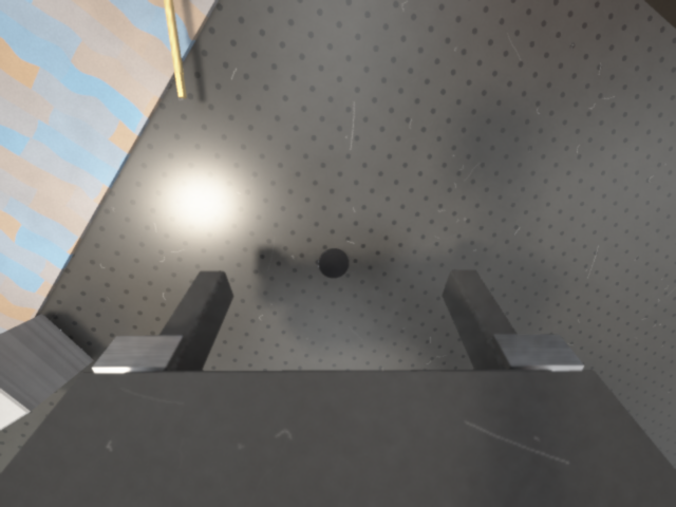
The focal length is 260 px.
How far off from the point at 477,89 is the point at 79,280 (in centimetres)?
25.8

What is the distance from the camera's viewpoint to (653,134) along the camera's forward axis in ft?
0.533

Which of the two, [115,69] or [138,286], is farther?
[138,286]

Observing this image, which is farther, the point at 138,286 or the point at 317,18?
the point at 138,286

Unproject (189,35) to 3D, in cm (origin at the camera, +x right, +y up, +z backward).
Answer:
(-7.2, 10.6, -12.5)

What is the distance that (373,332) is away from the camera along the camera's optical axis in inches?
7.13

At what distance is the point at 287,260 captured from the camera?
0.531 feet

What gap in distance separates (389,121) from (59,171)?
0.179 metres

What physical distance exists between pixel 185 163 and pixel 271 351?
129 mm

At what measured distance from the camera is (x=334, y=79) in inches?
5.44

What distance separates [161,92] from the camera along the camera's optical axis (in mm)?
130

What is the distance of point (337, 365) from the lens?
0.609 ft

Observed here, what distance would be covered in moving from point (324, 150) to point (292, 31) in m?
0.059

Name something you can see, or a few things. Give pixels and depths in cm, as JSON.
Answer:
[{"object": "coin", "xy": [333, 263], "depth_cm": 16.3}, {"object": "block", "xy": [35, 365], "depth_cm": 13.8}]

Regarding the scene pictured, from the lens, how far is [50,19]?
11.9cm

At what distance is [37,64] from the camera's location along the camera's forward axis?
0.123 m

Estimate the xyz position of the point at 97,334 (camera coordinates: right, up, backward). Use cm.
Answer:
(-15.2, -5.1, -16.3)
